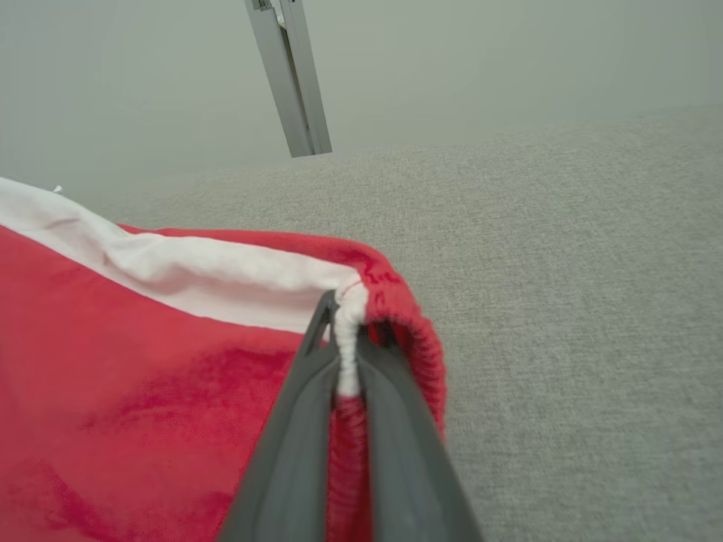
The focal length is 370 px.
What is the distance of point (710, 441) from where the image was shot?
12.0 cm

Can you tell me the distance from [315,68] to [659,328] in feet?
1.83

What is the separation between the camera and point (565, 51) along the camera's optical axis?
52.7cm

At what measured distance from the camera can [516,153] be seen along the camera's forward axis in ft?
0.91

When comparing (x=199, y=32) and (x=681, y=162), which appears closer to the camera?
(x=681, y=162)

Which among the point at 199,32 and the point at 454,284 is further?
the point at 199,32

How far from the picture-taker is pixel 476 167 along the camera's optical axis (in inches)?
10.53

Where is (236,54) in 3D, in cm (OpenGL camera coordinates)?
(-18.9, 33.0, -54.7)

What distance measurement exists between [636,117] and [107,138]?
775 millimetres

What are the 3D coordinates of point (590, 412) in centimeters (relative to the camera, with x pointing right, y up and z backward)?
(7.9, -4.9, -13.2)

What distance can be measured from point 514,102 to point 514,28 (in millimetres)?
101

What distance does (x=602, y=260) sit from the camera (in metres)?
0.18

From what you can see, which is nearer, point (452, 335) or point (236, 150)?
point (452, 335)

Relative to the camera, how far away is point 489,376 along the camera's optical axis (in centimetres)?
14.5

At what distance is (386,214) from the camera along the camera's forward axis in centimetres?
23.3

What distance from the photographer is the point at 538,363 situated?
14.7cm

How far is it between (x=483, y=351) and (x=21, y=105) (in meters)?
0.87

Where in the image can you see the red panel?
(41, 360)
